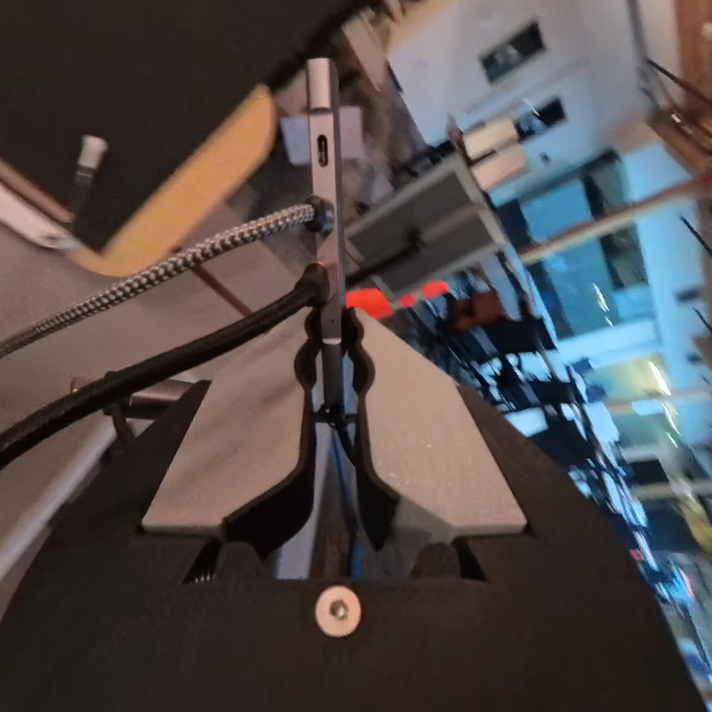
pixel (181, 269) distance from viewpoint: 0.099 m
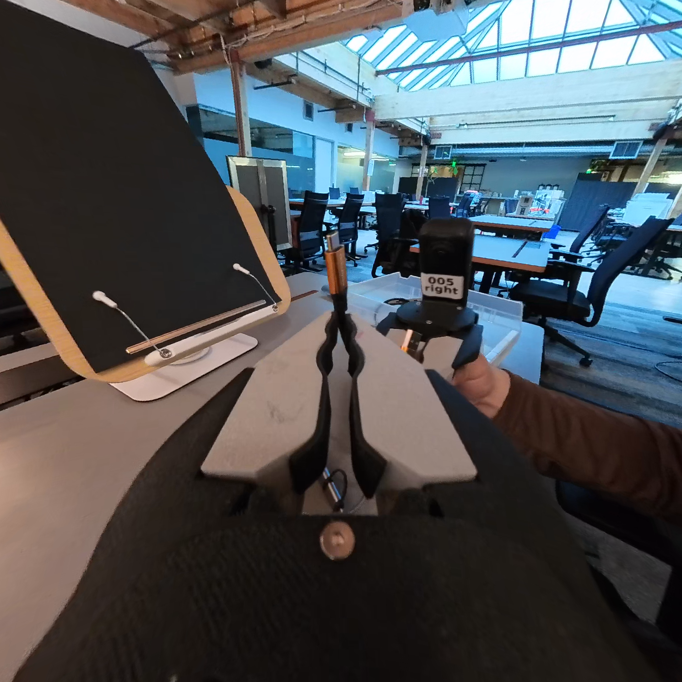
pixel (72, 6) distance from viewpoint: 4.229 m
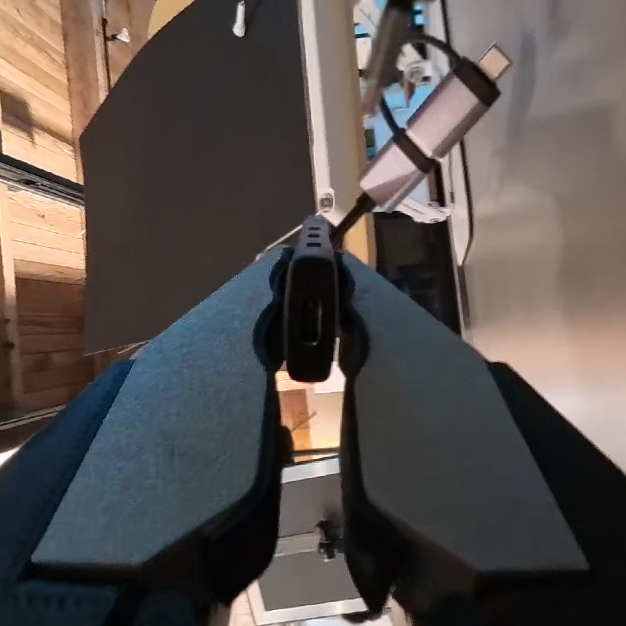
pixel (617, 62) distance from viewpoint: 0.102 m
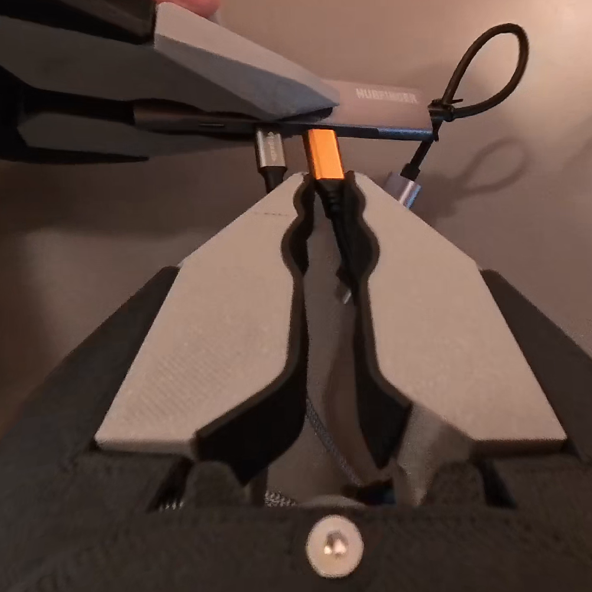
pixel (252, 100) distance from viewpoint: 0.138 m
